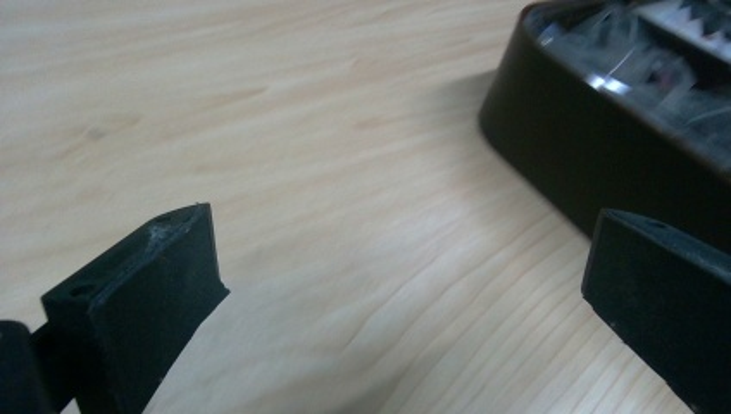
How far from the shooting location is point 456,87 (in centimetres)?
25.9

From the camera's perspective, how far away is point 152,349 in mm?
67

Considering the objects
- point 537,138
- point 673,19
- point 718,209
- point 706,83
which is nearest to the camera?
point 718,209

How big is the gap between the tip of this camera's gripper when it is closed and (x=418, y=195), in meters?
0.082

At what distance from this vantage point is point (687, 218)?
0.145 m

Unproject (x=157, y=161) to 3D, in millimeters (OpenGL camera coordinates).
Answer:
(-104, 23, -187)

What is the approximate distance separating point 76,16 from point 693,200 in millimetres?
373

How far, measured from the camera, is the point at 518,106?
0.644ft

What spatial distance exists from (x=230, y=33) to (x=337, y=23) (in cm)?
8.2

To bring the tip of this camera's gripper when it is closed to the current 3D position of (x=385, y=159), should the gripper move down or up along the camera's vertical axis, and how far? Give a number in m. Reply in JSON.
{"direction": "up", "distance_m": 0.034}

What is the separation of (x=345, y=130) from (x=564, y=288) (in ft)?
0.456

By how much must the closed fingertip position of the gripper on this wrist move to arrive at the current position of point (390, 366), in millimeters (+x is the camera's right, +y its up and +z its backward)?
(0, -52, -25)

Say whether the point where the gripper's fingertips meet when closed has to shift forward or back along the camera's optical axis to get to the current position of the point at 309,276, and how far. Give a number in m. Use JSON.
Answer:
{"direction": "forward", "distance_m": 0.044}

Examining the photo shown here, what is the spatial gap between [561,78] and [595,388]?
132 millimetres

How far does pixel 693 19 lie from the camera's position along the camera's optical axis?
295mm

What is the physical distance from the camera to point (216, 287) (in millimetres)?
89

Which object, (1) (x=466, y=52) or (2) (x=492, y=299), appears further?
(1) (x=466, y=52)

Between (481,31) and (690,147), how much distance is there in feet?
0.717

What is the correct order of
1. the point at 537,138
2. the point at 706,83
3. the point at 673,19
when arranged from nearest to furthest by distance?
the point at 537,138 → the point at 706,83 → the point at 673,19

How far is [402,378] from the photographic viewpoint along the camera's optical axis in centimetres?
13.7

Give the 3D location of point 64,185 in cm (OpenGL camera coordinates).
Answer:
(-13.9, 1.0, -17.1)

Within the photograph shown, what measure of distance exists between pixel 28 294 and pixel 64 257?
17 mm

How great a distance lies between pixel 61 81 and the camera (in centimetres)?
21.5

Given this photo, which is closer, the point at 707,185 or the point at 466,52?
the point at 707,185

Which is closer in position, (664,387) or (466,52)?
(664,387)

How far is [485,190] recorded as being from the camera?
200 mm

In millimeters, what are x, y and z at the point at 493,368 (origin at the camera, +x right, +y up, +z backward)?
(49, -61, -142)
